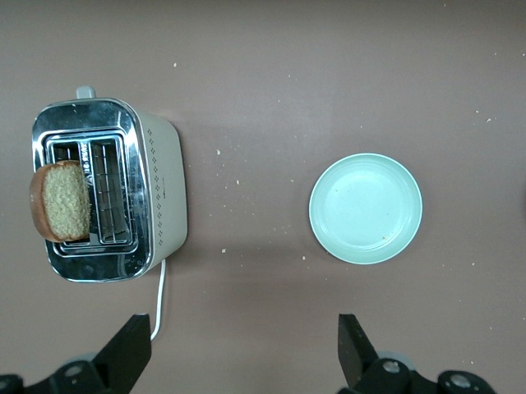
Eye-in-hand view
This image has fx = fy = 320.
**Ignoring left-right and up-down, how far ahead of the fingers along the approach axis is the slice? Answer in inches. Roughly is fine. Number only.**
9

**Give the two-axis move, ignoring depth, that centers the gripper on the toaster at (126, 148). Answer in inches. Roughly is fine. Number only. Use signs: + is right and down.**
-7, -4

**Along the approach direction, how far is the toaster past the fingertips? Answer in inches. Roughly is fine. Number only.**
10

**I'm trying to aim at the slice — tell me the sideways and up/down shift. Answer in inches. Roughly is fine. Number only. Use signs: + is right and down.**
-10, -2

